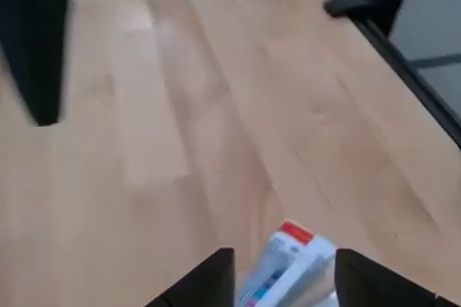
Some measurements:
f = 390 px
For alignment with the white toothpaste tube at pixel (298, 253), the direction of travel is right.
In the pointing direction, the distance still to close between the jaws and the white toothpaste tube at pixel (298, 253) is 10.3 cm.
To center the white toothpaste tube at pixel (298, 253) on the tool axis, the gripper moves 1.6 cm to the right and 4.9 cm down.
